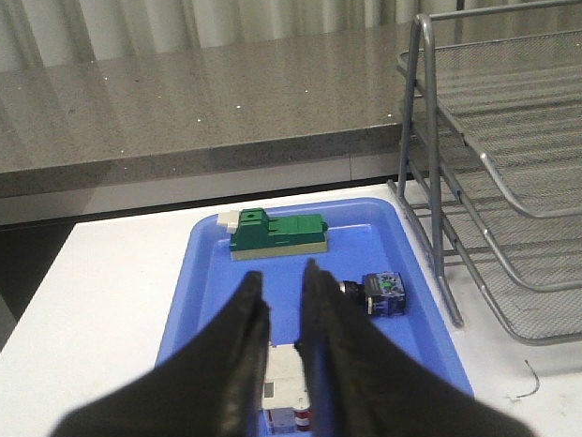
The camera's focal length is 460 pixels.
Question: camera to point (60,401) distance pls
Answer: 42.9 cm

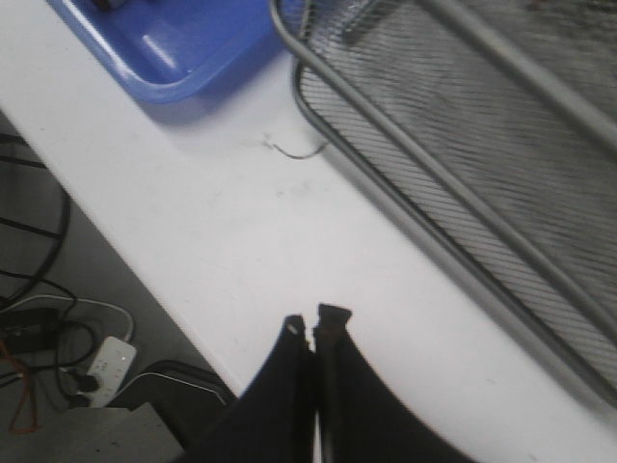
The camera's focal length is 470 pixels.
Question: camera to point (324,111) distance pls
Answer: 25.4 cm

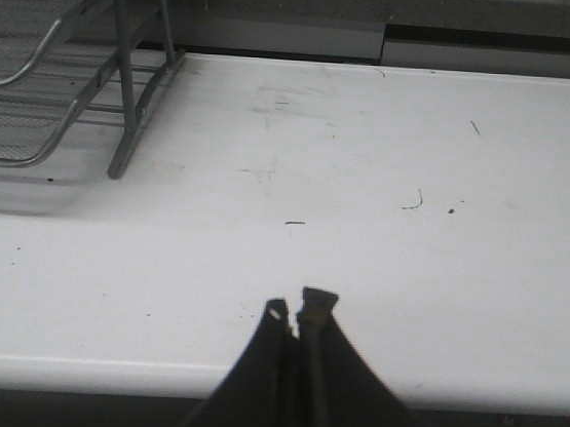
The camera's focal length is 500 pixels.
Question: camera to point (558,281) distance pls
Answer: 33.7 cm

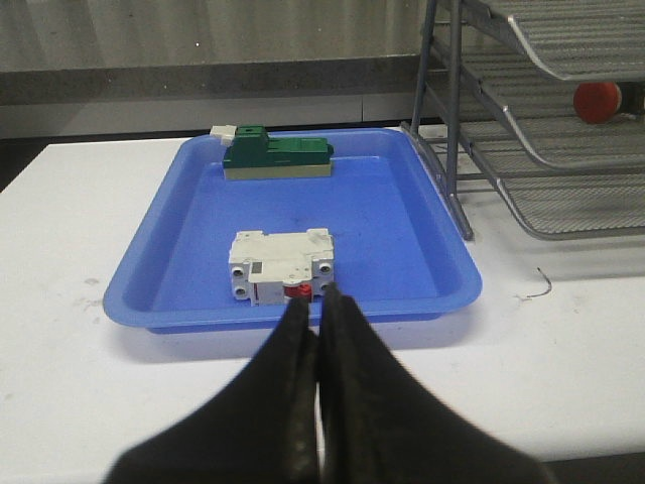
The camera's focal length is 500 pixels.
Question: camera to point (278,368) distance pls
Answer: 8.2 cm

